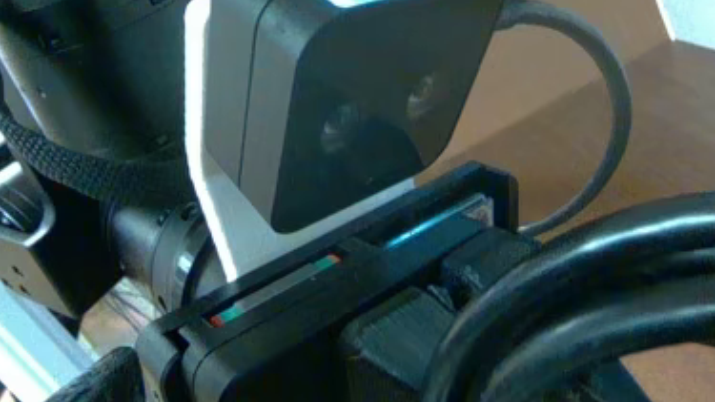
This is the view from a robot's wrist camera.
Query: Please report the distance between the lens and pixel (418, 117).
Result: About 10.8 cm from the camera.
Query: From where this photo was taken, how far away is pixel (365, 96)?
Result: 9.3 cm.
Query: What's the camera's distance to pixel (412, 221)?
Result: Roughly 14.9 cm from the viewpoint.
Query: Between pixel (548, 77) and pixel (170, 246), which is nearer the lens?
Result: Should be pixel (170, 246).
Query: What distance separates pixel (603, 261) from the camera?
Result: Roughly 7.1 cm.
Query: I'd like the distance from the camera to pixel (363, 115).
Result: 9.6 cm.
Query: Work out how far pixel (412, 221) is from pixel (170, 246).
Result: About 7.1 cm.
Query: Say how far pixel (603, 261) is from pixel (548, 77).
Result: Looks like 99.9 cm.
